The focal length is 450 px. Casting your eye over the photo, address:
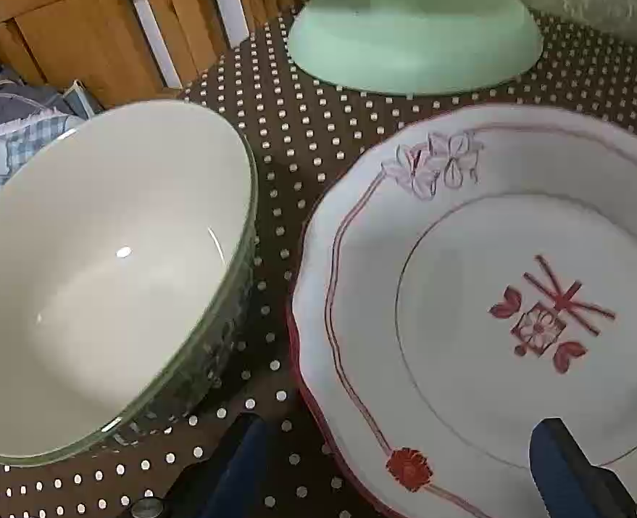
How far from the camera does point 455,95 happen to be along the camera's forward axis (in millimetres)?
231

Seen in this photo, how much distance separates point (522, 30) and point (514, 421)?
243 mm

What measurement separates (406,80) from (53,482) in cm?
26.4

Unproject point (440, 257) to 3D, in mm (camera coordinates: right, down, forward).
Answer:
(46, -1, 163)

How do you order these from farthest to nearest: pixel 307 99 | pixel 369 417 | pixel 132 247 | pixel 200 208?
pixel 307 99, pixel 132 247, pixel 200 208, pixel 369 417

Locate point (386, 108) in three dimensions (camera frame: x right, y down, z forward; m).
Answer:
(0.035, -0.082, 0.231)

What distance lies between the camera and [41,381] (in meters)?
0.134

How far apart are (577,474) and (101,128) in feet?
0.599

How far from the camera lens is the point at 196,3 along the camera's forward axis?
1.445ft

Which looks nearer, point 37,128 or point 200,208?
point 200,208

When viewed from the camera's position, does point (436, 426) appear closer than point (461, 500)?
No

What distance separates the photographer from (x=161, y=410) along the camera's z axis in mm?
100

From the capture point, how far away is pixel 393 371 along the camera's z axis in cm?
13.5

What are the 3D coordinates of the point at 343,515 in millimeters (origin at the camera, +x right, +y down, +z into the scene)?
(5, 81, 125)

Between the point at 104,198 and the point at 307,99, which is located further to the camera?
the point at 307,99

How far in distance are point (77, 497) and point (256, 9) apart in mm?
430

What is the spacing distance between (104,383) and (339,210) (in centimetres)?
10.5

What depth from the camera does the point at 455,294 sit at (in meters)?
0.154

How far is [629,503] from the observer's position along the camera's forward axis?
2.32 inches

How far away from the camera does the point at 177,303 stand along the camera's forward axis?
0.155 metres

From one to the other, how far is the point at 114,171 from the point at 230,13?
398 mm

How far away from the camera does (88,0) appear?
0.509m

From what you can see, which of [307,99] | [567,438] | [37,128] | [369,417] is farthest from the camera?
[37,128]
